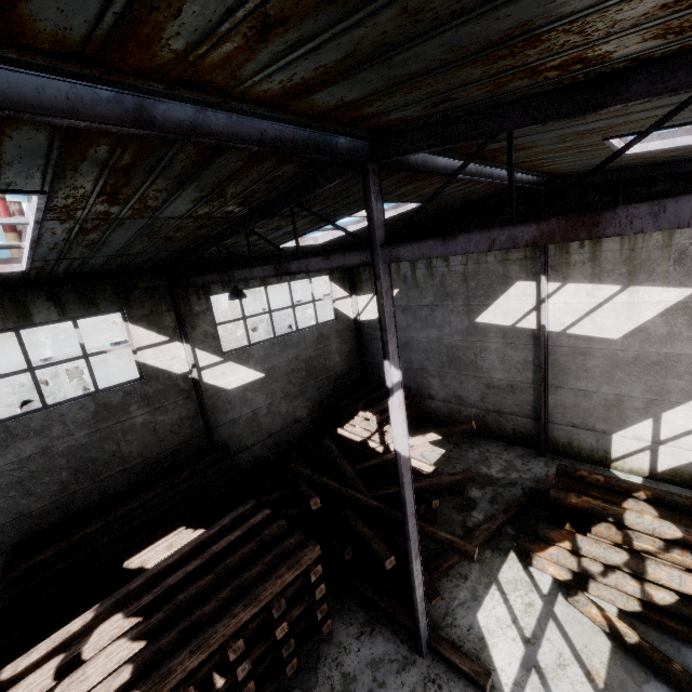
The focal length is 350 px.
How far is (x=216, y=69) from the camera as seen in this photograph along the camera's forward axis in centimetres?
229

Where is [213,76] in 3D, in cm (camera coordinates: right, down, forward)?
(-91, -185, 237)

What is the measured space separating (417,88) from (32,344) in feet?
75.1

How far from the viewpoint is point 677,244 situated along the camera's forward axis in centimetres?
836

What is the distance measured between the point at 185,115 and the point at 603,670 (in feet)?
32.3

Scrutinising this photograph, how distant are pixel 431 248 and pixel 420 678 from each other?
7.37 m

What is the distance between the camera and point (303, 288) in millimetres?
31219

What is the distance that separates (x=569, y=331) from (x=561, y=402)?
237 centimetres

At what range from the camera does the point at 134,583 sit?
652cm

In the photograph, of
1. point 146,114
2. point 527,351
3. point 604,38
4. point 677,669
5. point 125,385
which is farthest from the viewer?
point 527,351

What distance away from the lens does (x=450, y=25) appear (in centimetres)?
196

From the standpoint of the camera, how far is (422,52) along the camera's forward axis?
7.34 feet

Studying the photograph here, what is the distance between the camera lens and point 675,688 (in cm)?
556

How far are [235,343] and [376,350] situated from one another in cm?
1100

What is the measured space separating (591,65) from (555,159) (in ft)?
15.7

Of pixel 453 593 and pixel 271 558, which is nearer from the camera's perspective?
pixel 271 558

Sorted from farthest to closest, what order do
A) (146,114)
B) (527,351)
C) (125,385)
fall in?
1. (527,351)
2. (125,385)
3. (146,114)

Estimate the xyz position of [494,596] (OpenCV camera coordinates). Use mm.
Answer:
(3174, 5344, 7387)

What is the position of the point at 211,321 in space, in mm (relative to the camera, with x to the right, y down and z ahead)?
(-4410, -797, 11336)

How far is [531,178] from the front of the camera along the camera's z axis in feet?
29.1

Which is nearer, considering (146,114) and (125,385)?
(146,114)

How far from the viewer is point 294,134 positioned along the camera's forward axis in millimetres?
3607

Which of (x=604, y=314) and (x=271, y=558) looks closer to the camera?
(x=271, y=558)
